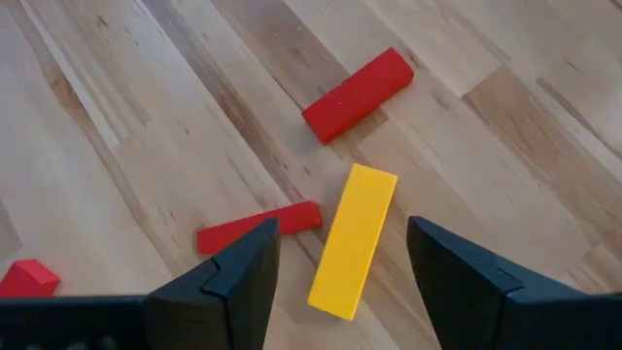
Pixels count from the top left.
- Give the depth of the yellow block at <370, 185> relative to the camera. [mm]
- 195 millimetres
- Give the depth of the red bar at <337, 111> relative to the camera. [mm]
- 209 millimetres
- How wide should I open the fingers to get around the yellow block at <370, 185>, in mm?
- 28 millimetres
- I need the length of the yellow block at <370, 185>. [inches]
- 3.6 inches
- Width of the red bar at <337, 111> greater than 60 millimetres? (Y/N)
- N
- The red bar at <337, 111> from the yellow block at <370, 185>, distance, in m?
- 0.054 metres
